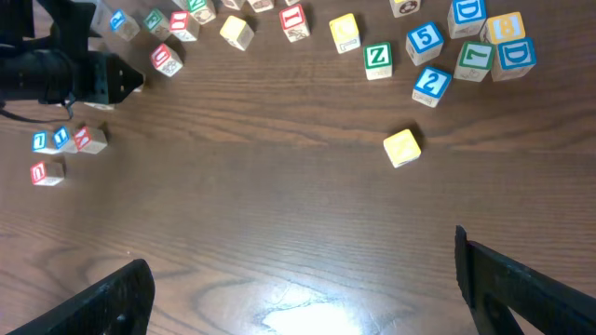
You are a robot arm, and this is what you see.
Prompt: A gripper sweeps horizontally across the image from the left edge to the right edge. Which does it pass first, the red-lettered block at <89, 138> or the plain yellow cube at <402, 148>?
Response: The red-lettered block

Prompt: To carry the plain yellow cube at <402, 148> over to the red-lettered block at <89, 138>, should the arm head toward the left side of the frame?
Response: Yes

